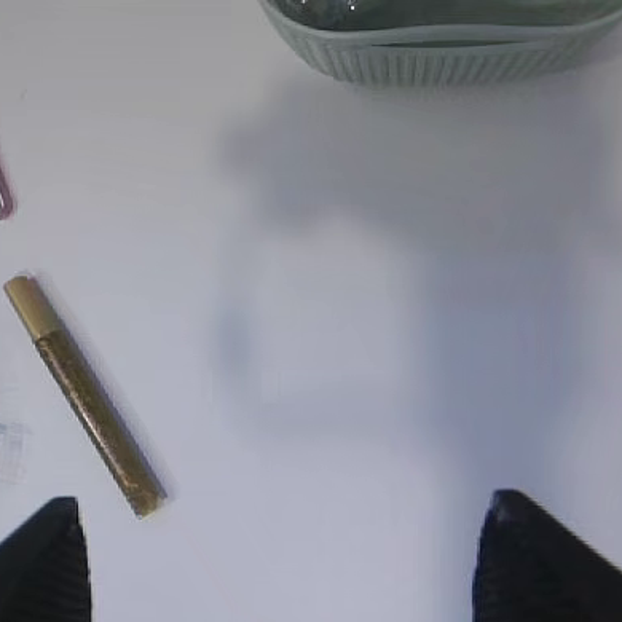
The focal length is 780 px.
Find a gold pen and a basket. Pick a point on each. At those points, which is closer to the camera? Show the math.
Gold pen: at (85, 396), depth ≈ 37.4 cm
Basket: at (442, 47), depth ≈ 28.1 cm
Depths: 28.1 < 37.4
Closer to the camera: basket
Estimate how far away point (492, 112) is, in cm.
35.8
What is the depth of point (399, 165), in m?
0.36
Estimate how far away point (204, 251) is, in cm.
37.7
